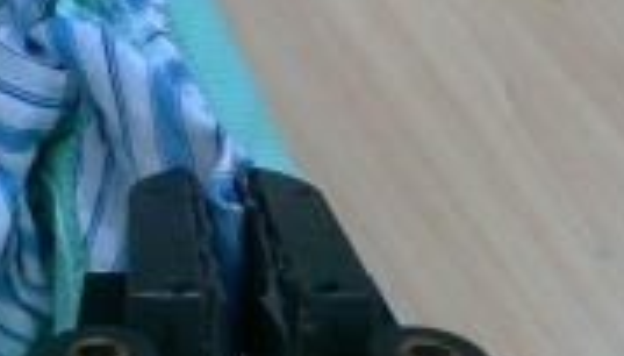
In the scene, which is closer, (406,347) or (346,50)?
(406,347)

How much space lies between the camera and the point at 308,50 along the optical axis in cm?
22.2

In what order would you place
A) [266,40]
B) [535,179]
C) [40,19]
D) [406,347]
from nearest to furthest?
[406,347] < [40,19] < [266,40] < [535,179]

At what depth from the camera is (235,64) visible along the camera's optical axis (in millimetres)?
194

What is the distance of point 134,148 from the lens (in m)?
0.093

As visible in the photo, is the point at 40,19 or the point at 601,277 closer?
the point at 40,19

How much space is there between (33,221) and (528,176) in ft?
0.561

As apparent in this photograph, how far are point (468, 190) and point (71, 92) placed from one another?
5.94 inches

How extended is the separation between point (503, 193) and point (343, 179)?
0.052 meters

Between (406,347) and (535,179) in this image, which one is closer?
(406,347)

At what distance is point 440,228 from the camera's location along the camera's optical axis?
0.216m

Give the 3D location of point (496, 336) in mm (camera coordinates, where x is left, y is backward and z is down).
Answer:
(-46, -209, 41)

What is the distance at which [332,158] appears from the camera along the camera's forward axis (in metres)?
0.209

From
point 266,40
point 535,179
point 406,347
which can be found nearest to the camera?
point 406,347

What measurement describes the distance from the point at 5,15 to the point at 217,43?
0.096 m

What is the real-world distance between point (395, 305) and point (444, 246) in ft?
0.084

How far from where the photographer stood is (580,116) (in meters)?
0.263

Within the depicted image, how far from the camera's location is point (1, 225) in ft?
0.318

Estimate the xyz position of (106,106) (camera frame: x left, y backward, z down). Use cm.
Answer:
(2.6, -9.4, -0.9)

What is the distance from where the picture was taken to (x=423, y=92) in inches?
9.30

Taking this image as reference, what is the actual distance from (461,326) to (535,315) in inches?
0.98

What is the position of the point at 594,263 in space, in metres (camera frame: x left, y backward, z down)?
(-0.079, -0.237, 0.025)

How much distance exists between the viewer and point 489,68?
25.4 centimetres
